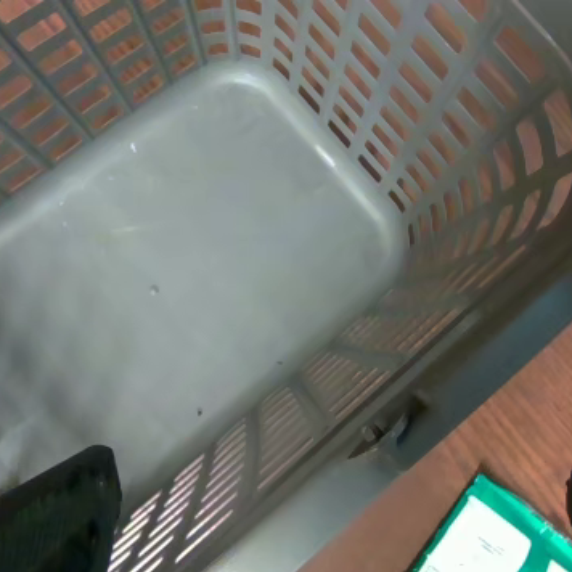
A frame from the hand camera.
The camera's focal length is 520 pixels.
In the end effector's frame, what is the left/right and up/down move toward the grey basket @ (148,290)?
Left: 15.0 centimetres, down: 10.5 centimetres
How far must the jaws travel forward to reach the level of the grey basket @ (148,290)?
29.0 centimetres
